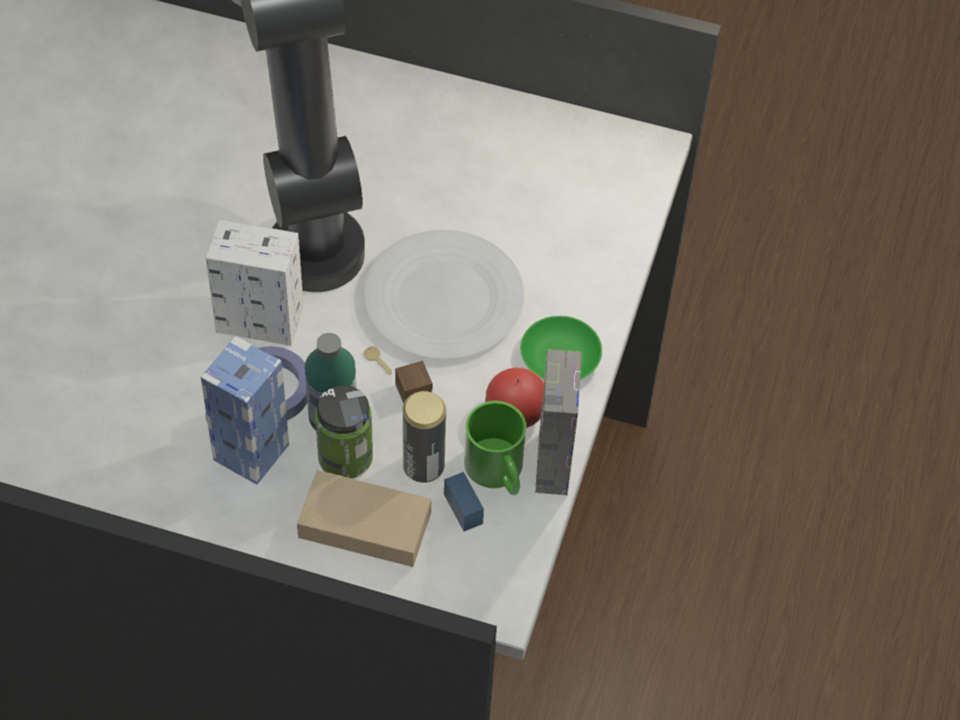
At what distance from the camera does the box near <364, 518> appear? (Unit: m)
2.40

How far into the scene is the mug near <495, 446>, counting from the camera? (Unit: m)
2.50

Depth reading at the plate near <444, 294>? (Unit: m)
2.64

Which one is more in the foreground, the spot at pixel <312, 137> or the spot at pixel <597, 465>?
spot at pixel <312, 137>

Which lies at the greater depth: the block near <463, 501> or the spot at pixel <921, 370>?
spot at pixel <921, 370>

Give the depth of the spot at pixel <326, 219> relative to the camera. (Unit: m)
2.56

